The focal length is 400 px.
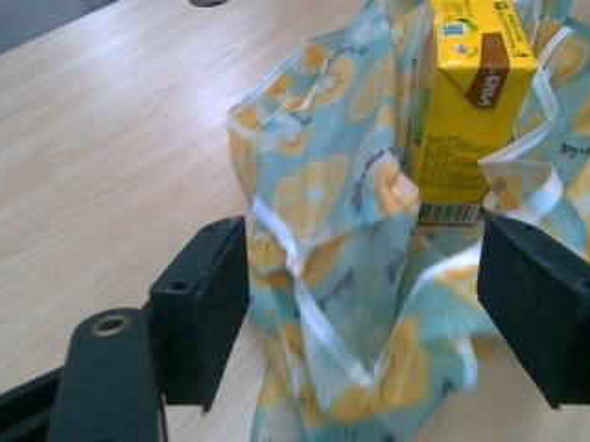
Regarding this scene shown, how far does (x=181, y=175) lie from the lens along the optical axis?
288 millimetres

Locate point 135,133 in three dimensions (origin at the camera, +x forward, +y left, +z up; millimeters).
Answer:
(321, 124, 68)

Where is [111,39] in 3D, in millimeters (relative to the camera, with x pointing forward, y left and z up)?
(415, 184, 183)

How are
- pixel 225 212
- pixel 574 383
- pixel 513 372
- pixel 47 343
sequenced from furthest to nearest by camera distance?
pixel 225 212, pixel 47 343, pixel 513 372, pixel 574 383

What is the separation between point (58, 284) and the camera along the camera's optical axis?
243mm

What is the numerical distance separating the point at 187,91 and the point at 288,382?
0.866 ft

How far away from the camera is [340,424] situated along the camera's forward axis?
166 millimetres

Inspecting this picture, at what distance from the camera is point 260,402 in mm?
187

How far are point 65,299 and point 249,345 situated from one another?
0.113 m

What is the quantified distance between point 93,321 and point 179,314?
0.048ft

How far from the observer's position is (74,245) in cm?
26.0

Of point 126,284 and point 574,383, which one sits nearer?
point 574,383

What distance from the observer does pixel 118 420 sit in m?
0.050

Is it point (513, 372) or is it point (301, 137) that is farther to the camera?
point (301, 137)

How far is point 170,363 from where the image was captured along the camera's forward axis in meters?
0.073

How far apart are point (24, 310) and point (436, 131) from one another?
0.242 m

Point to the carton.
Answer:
(471, 102)

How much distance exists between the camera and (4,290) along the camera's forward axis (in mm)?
245

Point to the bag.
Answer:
(347, 277)
